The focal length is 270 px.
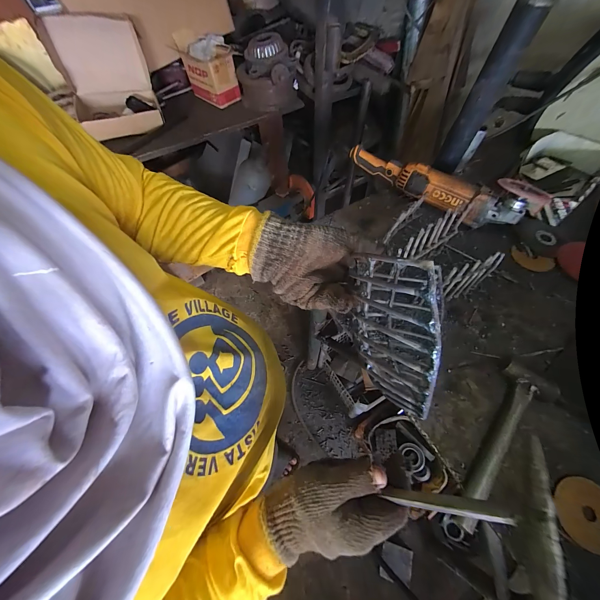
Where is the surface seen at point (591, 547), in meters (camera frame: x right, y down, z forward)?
(0.343, 0.292, 0.313)

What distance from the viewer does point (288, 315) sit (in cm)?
146.9

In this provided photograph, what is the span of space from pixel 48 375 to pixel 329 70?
1.179 m

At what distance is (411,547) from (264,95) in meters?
1.735

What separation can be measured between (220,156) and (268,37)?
736 millimetres

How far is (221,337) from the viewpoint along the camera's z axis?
29.6 centimetres

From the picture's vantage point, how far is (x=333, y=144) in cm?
121.2

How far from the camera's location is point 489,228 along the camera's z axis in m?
0.557

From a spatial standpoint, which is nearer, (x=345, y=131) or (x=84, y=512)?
(x=84, y=512)

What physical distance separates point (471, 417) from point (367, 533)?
253 millimetres

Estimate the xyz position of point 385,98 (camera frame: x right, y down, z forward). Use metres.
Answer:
(0.335, -0.794, 1.049)

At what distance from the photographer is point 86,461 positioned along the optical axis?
0.138 metres

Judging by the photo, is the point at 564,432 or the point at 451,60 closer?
the point at 564,432

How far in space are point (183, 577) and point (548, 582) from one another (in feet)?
0.944

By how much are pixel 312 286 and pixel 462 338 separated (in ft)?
1.011

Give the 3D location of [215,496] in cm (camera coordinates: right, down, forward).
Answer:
(-7.5, 17.3, 23.5)

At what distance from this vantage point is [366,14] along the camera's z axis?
1152 millimetres

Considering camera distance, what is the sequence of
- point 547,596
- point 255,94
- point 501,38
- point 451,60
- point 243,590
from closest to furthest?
point 547,596 → point 243,590 → point 501,38 → point 451,60 → point 255,94

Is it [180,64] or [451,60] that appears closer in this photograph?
[451,60]

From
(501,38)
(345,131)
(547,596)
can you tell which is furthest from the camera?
(345,131)

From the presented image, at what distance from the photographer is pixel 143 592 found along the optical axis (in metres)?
0.169

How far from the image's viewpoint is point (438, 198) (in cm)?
54.3

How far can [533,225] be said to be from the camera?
21.48 inches
